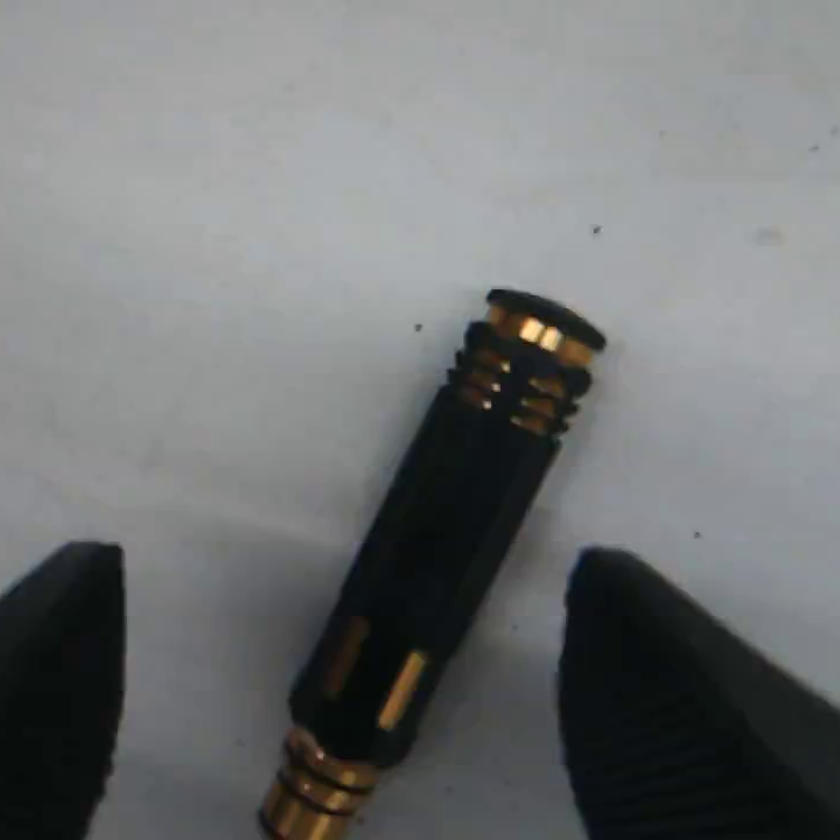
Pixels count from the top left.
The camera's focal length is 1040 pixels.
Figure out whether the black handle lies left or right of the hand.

Right

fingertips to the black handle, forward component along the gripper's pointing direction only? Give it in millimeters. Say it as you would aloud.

Nineteen millimetres

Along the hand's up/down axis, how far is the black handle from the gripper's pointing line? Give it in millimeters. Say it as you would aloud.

Up two millimetres

